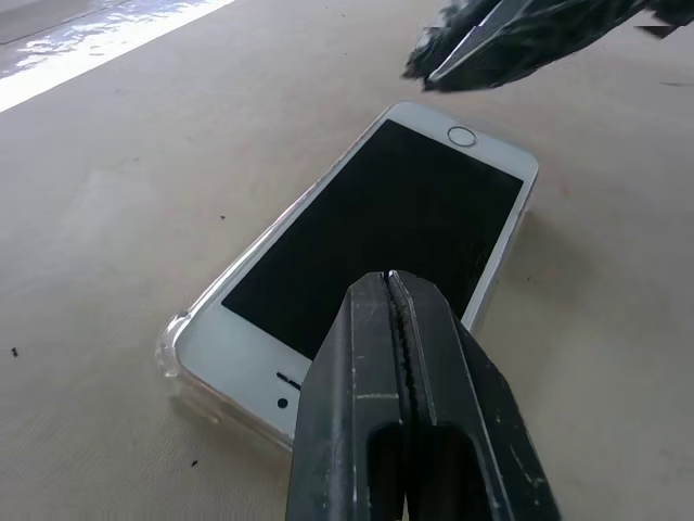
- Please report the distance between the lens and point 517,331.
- Its depth is about 4.7 in.
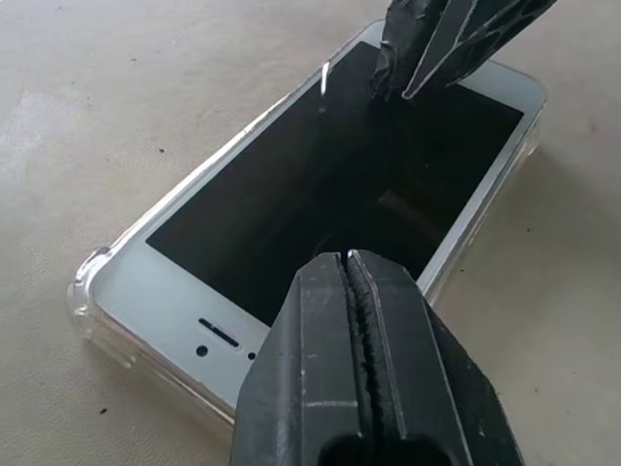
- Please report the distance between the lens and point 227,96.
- Its depth is about 6.0 in.
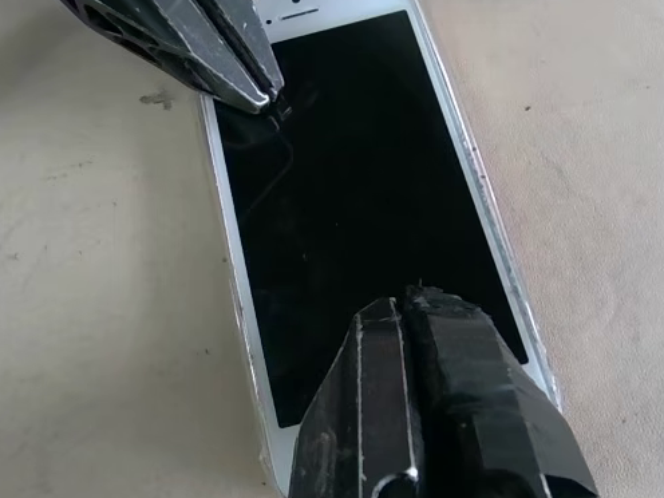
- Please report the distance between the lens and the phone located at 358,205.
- Its depth is about 4.4 in.
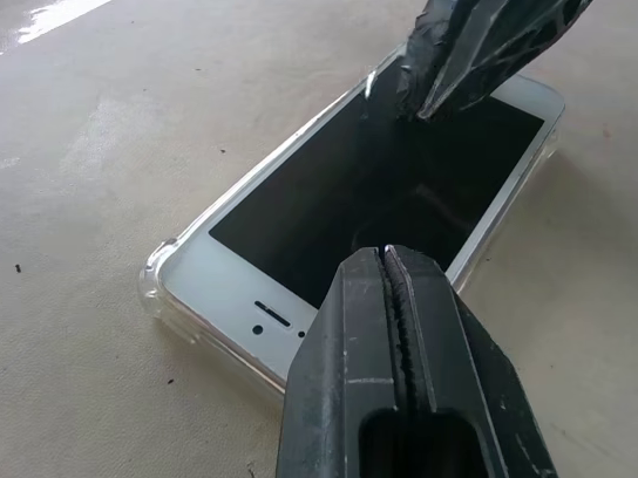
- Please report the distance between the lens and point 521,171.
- Its depth is about 5.3 in.
